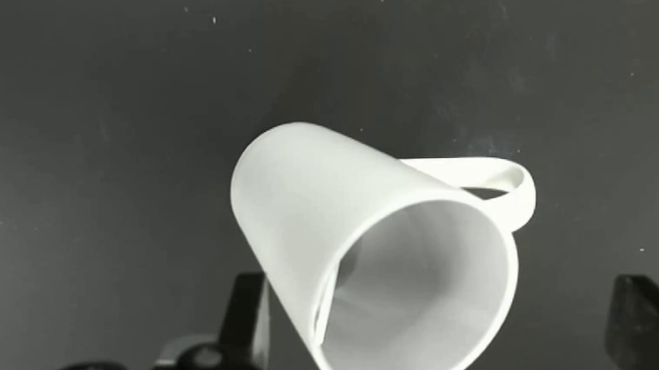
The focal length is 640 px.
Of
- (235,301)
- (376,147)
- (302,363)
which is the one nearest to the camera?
(235,301)

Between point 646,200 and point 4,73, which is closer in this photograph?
point 4,73

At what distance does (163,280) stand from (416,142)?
0.157m

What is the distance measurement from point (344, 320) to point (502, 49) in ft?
0.594

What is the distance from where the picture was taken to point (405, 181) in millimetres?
224

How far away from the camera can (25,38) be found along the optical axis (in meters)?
0.266

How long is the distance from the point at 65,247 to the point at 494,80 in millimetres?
245

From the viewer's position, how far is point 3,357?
0.306 metres

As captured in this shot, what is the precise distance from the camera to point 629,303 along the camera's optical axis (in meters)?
0.149

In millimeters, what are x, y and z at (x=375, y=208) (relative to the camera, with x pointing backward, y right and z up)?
(-210, 15, -8)

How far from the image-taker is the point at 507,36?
0.362 m

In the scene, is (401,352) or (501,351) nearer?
(401,352)

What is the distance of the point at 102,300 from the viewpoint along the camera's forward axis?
12.49 inches

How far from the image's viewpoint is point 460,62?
354 mm

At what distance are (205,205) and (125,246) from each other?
44 mm

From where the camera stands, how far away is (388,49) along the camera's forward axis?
334mm

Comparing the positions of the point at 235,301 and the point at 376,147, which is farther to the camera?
the point at 376,147

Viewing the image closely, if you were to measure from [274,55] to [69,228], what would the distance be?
0.419 feet

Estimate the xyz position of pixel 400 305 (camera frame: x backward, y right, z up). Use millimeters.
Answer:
(-289, 32, -55)

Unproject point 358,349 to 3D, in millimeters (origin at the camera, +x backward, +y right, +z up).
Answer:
(-258, 12, -68)

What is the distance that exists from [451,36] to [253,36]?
0.362 feet

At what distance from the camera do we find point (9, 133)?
0.904 ft

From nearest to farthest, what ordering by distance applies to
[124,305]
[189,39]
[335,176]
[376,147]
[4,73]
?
1. [335,176]
2. [4,73]
3. [189,39]
4. [124,305]
5. [376,147]
